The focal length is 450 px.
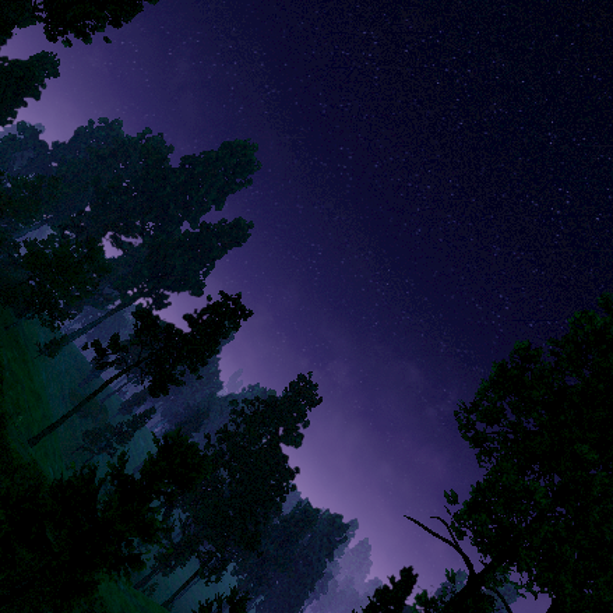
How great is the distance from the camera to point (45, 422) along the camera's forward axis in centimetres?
5290

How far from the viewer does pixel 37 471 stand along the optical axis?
99.7 feet

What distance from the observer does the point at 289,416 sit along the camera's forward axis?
75.1m

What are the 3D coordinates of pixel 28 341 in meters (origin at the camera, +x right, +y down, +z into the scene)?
(-46.29, 5.79, 73.77)

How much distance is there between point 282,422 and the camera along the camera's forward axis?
75553mm

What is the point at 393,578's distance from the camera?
141 ft

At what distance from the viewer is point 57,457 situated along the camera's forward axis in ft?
187

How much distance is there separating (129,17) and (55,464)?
161ft

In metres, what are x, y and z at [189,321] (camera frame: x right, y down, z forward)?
(-12.67, 1.64, 47.92)

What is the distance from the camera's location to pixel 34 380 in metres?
53.2

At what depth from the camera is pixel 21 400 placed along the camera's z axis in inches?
1720

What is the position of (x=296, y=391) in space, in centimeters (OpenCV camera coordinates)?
(-184, 1521, 7989)

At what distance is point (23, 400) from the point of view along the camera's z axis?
44.1m
